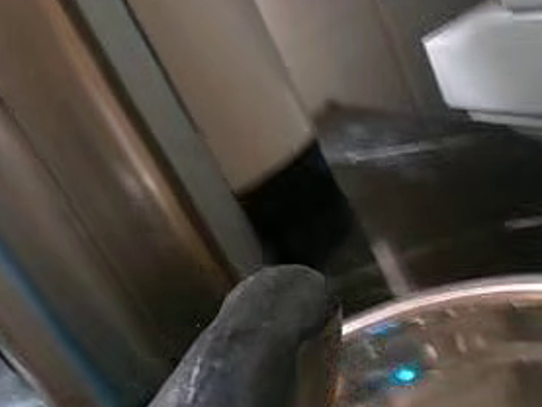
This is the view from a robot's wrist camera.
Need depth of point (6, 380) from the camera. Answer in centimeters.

37.4 cm

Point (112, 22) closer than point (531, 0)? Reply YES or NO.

YES

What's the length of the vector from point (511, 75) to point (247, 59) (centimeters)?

15.0 cm

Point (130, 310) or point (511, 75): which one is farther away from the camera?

point (511, 75)

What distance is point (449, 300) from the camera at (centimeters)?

18.4 cm

